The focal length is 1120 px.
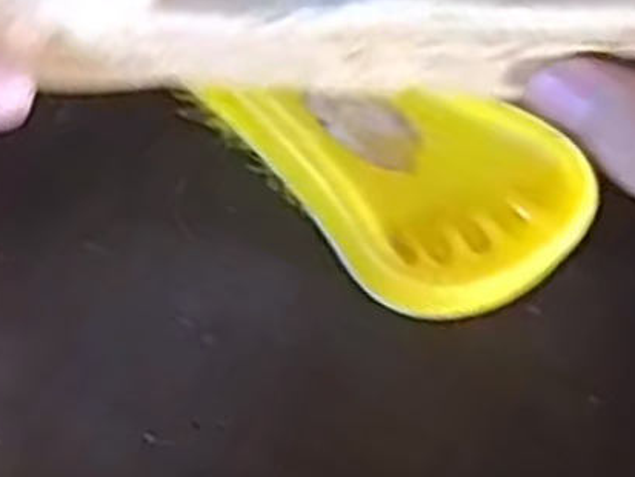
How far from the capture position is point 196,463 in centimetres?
29.1

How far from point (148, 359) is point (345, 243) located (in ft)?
0.204

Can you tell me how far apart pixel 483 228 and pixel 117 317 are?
0.329 ft

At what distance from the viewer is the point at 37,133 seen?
0.313 metres

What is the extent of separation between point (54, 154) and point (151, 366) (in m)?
0.066

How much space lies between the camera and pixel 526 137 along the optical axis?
0.290 metres

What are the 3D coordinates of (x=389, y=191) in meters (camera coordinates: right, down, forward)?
(0.018, -0.012, 0.285)

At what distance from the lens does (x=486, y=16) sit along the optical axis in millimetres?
219

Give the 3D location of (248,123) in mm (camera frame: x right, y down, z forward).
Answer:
(-18, -30, 293)

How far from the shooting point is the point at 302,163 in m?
0.290

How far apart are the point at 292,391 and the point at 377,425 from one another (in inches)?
0.93

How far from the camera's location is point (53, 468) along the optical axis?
28.9 centimetres

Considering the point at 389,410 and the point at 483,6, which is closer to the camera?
the point at 483,6

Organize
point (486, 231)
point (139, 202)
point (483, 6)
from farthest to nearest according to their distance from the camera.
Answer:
point (139, 202), point (486, 231), point (483, 6)

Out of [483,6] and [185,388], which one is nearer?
[483,6]

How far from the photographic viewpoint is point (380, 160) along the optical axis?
287 millimetres

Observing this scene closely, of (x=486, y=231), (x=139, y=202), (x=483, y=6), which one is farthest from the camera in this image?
(x=139, y=202)

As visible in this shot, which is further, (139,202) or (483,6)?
(139,202)

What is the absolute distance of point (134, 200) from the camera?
1.021ft

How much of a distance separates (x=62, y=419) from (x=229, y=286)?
0.056 meters

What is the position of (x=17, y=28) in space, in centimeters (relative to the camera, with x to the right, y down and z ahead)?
(-6.3, -4.4, 23.0)

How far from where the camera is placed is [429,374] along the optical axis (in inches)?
11.97
